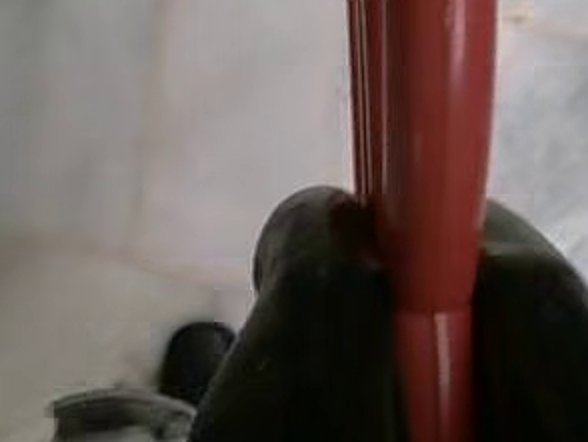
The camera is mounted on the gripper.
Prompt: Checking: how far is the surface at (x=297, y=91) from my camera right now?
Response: 631 mm

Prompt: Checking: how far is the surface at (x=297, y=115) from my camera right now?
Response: 631 mm

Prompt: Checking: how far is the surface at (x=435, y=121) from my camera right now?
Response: 63 mm

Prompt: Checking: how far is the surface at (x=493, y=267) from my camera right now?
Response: 70 mm

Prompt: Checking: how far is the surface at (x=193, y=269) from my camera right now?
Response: 630 mm

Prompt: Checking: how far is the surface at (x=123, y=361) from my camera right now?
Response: 630 mm

